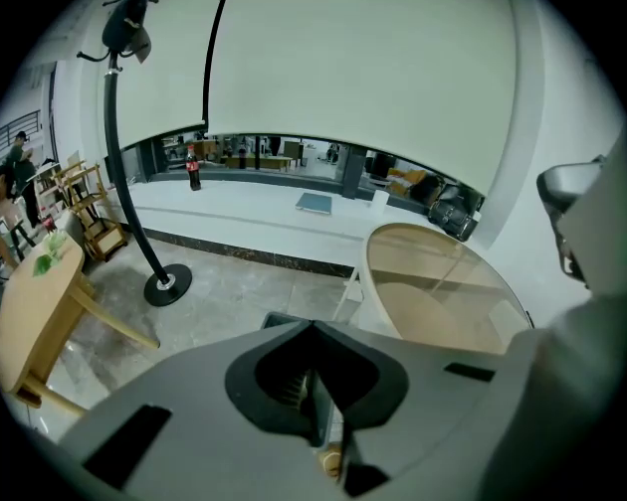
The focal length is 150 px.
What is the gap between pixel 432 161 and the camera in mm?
585

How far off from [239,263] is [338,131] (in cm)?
88.1

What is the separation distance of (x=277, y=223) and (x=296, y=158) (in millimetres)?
4392

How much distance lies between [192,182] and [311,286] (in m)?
0.881

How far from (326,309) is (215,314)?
52.8 cm

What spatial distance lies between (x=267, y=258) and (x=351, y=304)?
531 millimetres

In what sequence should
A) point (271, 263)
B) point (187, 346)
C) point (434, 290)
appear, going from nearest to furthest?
1. point (187, 346)
2. point (434, 290)
3. point (271, 263)

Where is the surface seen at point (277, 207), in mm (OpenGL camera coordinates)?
(-160, 192, -639)

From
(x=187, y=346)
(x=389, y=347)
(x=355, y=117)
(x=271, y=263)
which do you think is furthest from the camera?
(x=271, y=263)

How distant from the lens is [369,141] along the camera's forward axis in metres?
0.588

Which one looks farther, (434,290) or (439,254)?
(434,290)

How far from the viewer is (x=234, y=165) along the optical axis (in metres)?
1.719

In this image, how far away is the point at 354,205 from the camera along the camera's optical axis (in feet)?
2.491

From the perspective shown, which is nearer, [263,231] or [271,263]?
[263,231]

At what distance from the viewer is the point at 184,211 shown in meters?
0.692

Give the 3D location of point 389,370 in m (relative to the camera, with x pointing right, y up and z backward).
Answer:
(0.032, -0.050, -0.049)

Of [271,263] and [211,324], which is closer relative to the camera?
[211,324]

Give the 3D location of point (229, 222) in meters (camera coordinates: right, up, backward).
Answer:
(-0.436, 0.147, -0.714)

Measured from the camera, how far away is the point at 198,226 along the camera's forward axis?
747 mm

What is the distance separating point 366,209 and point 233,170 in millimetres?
865

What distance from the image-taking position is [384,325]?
20.1 centimetres

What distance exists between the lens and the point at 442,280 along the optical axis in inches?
21.95

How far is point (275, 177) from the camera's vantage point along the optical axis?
83.8cm
